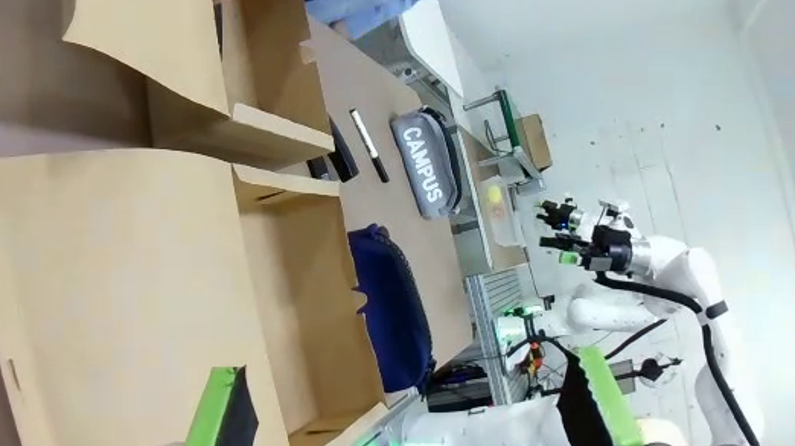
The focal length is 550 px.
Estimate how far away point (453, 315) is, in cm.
110.6
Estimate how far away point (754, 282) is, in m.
2.756
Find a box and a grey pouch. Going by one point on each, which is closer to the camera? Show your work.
Box: pixel (267, 79), depth: about 59.3 cm
Grey pouch: pixel (422, 137), depth: about 105.9 cm
Compare the depths: 59.3 < 105.9
Answer: box
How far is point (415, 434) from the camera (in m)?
1.038
